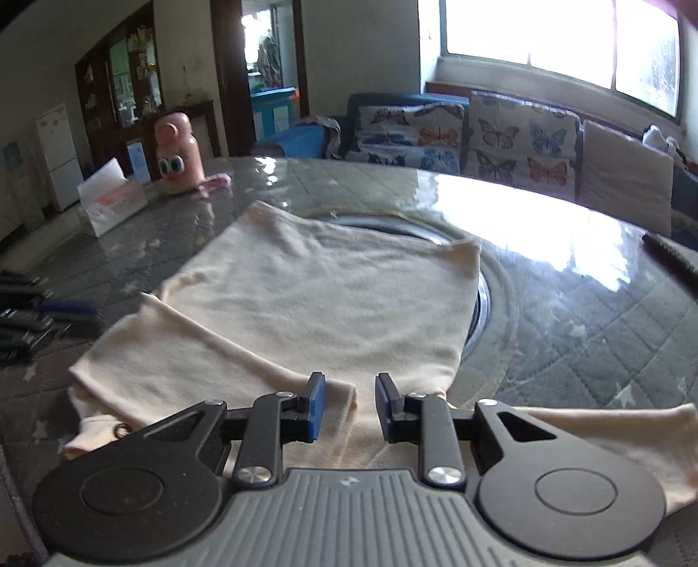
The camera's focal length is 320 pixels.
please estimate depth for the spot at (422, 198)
Approximately 447 millimeters.
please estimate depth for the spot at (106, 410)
Approximately 177 millimeters.
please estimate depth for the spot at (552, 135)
Approximately 1258 millimeters.
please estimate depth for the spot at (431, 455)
Approximately 66 millimeters.
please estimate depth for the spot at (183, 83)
Approximately 2203 millimeters.
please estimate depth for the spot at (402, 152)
Approximately 1522 millimeters.
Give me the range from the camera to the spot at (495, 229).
The spot at (495, 229) sits about 373 millimeters away.
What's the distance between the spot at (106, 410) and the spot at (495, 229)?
That's roughly 445 millimeters.
